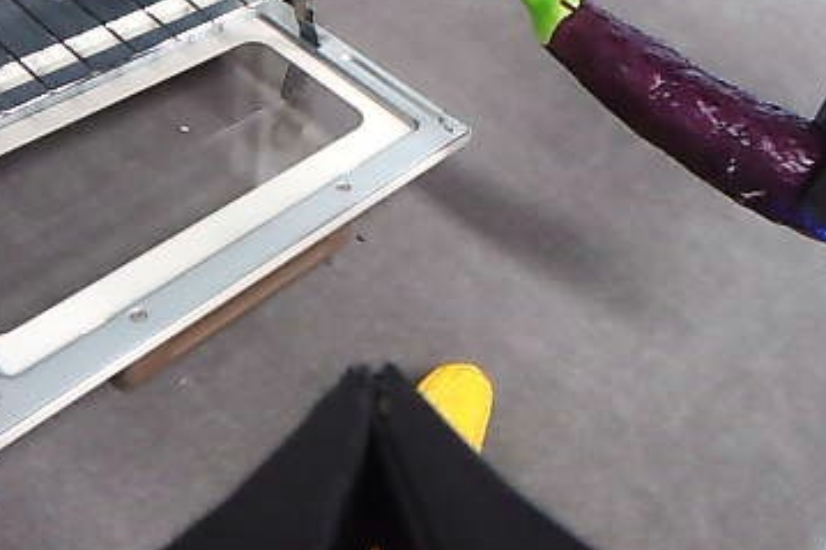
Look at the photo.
After spinning the image half a turn, is the eggplant near (x=689, y=111) on the left-hand side? Answer in JSON. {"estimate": "yes"}
If the image is split into two equal columns numbered 0 and 1 from the left, which holds the eggplant near (x=689, y=111), column 0 or column 1? Answer in JSON. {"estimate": "column 1"}
